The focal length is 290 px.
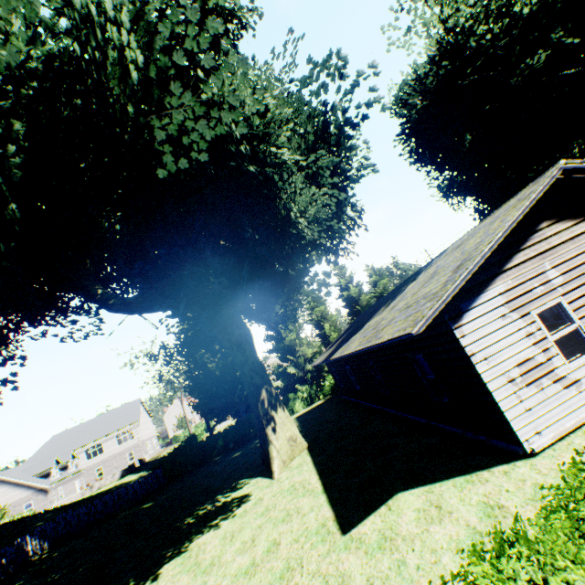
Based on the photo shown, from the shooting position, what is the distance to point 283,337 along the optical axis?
110 ft

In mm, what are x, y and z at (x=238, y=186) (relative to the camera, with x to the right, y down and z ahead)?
(-1807, -3538, 9719)

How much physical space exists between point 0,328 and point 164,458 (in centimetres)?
1886

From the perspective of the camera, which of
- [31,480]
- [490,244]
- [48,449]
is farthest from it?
[48,449]

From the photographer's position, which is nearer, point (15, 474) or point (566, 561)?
point (566, 561)

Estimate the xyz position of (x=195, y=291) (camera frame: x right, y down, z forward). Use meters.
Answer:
(-3.74, -0.05, 11.24)

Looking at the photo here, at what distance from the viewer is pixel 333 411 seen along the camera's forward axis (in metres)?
21.6

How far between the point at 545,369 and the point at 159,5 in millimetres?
12303

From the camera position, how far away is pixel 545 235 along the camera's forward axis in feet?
26.7

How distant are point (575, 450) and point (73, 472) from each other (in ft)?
210

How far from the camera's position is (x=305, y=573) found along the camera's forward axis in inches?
249

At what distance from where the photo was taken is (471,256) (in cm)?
766

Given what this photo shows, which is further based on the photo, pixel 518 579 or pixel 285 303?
pixel 285 303

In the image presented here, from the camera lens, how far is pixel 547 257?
26.1 ft

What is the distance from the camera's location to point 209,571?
27.0ft

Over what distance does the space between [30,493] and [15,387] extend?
98.3 ft

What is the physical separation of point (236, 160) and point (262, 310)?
13.6 m

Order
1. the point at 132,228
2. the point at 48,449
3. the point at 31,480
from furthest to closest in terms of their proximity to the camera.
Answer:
1. the point at 48,449
2. the point at 31,480
3. the point at 132,228

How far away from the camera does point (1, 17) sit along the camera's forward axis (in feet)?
21.9

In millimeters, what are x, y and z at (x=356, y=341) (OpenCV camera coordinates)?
(2869, 2177, 13023)

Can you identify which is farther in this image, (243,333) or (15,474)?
(15,474)

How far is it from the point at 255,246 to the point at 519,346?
427 inches

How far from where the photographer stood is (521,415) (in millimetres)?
6766
